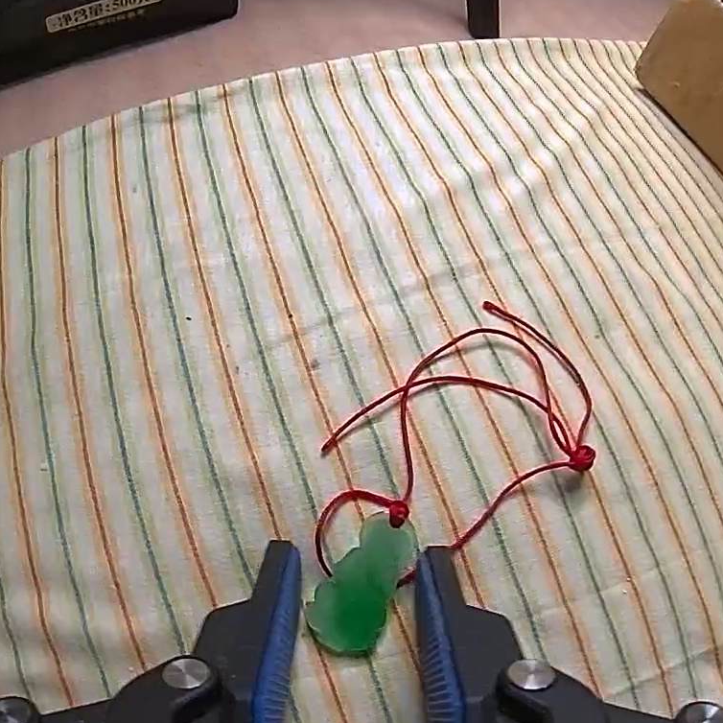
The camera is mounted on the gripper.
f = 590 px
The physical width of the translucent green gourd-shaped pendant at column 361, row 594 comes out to 0.014 m.
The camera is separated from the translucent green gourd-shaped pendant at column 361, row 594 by 0.121 m.
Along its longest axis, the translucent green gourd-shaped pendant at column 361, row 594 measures 0.031 m.
